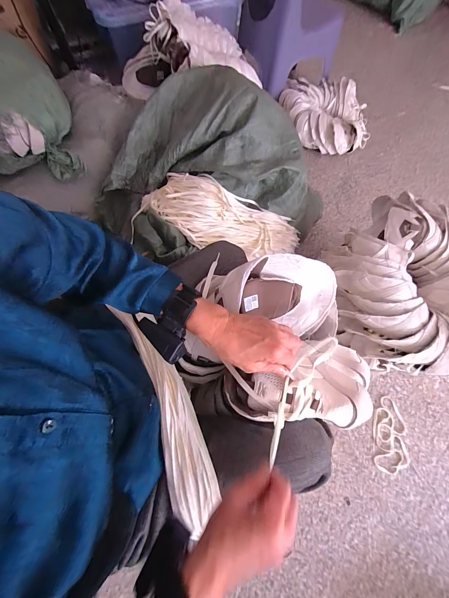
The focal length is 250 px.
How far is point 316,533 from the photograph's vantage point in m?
0.701

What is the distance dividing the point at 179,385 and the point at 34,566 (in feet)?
0.797

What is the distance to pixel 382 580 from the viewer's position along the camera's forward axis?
672 mm

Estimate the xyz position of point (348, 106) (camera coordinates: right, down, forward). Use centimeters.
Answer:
(55.4, -86.4, 111.6)

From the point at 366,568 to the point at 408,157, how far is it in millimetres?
1544

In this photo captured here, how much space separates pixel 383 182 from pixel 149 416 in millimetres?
1316

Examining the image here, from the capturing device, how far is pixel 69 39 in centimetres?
121.2

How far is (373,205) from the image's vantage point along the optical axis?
74.4 centimetres

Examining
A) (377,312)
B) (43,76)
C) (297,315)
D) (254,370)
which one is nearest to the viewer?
(254,370)

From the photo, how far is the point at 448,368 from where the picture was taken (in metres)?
0.550

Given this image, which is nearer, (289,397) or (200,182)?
(289,397)

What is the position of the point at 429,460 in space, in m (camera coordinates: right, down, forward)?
(0.634, 0.502, 0.771)

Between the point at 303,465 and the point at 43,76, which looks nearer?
the point at 303,465

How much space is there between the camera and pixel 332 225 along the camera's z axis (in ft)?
3.542

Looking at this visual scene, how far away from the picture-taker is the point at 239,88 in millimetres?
689

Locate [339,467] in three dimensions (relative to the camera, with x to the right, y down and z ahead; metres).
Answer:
(0.350, 0.512, 0.756)

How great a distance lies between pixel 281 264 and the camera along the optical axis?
419mm

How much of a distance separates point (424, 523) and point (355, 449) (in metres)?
0.246

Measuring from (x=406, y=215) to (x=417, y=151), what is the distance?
0.831 meters

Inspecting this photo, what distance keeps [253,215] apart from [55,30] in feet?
4.699

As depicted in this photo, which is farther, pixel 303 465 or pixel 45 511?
pixel 303 465

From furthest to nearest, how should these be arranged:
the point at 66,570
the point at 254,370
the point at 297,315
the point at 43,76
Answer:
1. the point at 43,76
2. the point at 297,315
3. the point at 254,370
4. the point at 66,570

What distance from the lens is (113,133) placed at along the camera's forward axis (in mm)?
881
